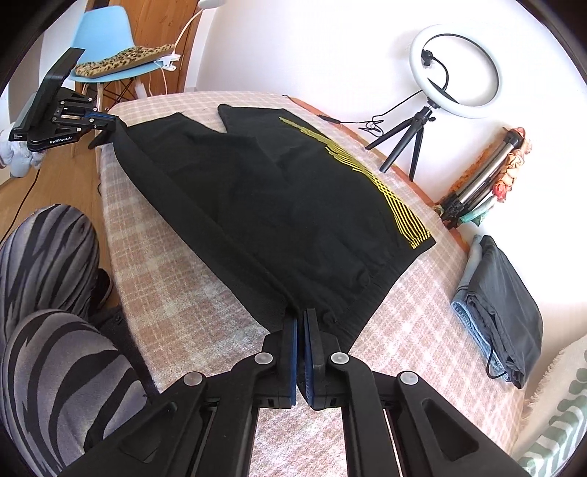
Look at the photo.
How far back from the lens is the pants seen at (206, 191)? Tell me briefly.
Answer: It's about 23.2 cm away.
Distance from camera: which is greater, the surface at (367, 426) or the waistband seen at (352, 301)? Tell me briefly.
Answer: The waistband seen at (352, 301) is the farther one.
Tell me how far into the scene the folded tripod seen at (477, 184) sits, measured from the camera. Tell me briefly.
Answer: It's 34.7 cm away.
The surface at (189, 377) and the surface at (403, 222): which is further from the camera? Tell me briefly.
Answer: It would be the surface at (403, 222).
